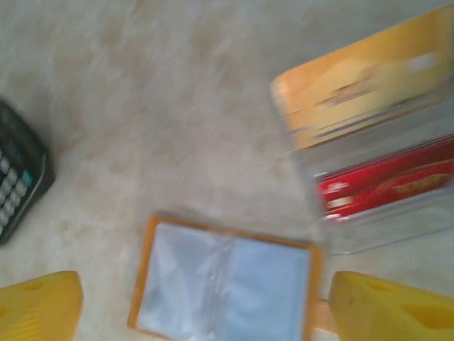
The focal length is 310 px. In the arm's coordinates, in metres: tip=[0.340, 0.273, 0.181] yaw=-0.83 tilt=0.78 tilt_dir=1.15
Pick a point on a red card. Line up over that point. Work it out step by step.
Red card: at (388, 185)
Where the gripper would land: (282, 263)
Offset right in the picture: about 0.076 m
Offset up in the picture: about 0.050 m
Picture right, in the arm's axes = (cos(yaw), sin(yaw)) = (cos(-0.83), sin(-0.83)) = (0.675, -0.738)
Picture up, in the arm's axes = (-sin(yaw), cos(yaw)) = (0.738, 0.675)
Move = offset right * picture right + offset up * picture up = 0.076 * (0.675, -0.738) + 0.050 * (0.738, 0.675) = (0.088, -0.022) m
Target = tip + move = (0.340, 0.273) + (0.088, -0.022) = (0.428, 0.251) m
Length of the move = sqrt(0.088^2 + (-0.022)^2) = 0.091 m
Lined up already (within 0.02 m)? 0.091 >= 0.02, so no
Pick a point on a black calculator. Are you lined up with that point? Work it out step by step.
Black calculator: at (7, 172)
Where the gripper would land: (282, 263)
Offset right in the picture: about -0.303 m
Offset up in the picture: about 0.098 m
Picture right, in the arm's axes = (cos(yaw), sin(yaw)) = (cos(-0.83), sin(-0.83)) = (0.675, -0.738)
Picture up, in the arm's axes = (-sin(yaw), cos(yaw)) = (0.738, 0.675)
Move = offset right * picture right + offset up * picture up = -0.303 * (0.675, -0.738) + 0.098 * (0.738, 0.675) = (-0.132, 0.290) m
Target = tip + move = (0.340, 0.273) + (-0.132, 0.290) = (0.208, 0.563) m
Length of the move = sqrt((-0.132)^2 + 0.290^2) = 0.319 m
Lined up (within 0.02 m)? 0.319 >= 0.02, so no
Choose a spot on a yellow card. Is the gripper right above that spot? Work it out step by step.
Yellow card: at (361, 82)
Where the gripper would land: (282, 263)
Offset right in the picture: about 0.062 m
Offset up in the picture: about 0.102 m
Picture right, in the arm's axes = (cos(yaw), sin(yaw)) = (cos(-0.83), sin(-0.83)) = (0.675, -0.738)
Picture up, in the arm's axes = (-sin(yaw), cos(yaw)) = (0.738, 0.675)
Move = offset right * picture right + offset up * picture up = 0.062 * (0.675, -0.738) + 0.102 * (0.738, 0.675) = (0.117, 0.023) m
Target = tip + move = (0.340, 0.273) + (0.117, 0.023) = (0.457, 0.296) m
Length of the move = sqrt(0.117^2 + 0.023^2) = 0.119 m
Lined up (within 0.02 m)? 0.119 >= 0.02, so no
